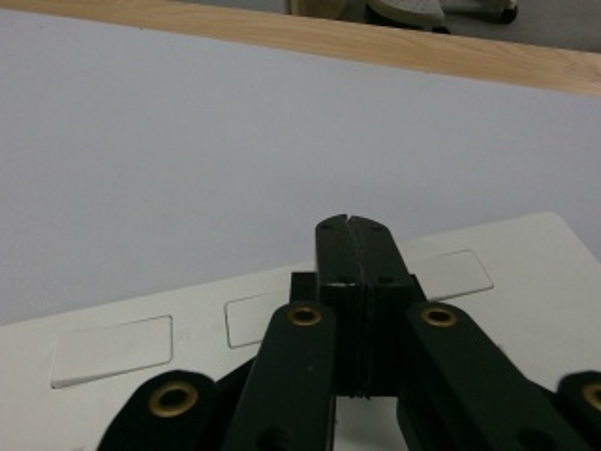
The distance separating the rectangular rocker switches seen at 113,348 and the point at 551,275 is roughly 119 millimeters.
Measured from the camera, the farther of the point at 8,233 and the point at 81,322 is the point at 8,233.
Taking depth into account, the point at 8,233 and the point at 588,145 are 255 millimeters apart.
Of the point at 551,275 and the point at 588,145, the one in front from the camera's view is the point at 551,275.
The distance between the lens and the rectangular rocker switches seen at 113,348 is 106 millimeters.
